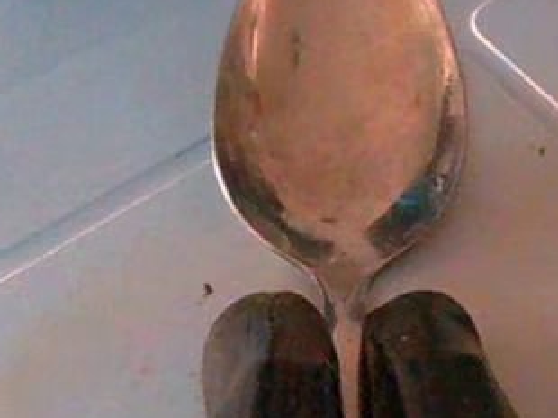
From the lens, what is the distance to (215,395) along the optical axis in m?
0.09

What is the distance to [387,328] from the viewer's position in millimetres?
85

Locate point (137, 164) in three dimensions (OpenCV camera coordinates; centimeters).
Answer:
(-2.5, -0.7, 13.0)

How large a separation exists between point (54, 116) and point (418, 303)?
3.20 inches

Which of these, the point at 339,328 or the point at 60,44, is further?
the point at 60,44

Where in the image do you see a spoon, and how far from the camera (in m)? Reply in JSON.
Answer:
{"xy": [337, 90], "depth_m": 0.124}

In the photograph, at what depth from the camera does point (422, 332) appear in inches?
3.20

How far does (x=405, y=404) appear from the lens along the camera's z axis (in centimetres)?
7.0

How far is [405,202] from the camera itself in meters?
0.12

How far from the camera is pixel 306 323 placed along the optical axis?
87 millimetres

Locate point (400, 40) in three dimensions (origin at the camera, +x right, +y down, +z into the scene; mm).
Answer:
(20, -28, 126)

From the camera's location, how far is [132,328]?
0.366 feet

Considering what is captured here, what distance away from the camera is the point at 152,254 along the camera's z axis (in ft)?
0.39

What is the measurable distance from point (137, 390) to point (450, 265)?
0.05 meters

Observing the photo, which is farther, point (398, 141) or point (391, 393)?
point (398, 141)

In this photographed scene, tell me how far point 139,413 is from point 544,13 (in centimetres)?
10.8

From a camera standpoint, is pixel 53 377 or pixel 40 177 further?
pixel 40 177

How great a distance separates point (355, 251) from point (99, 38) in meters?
0.07
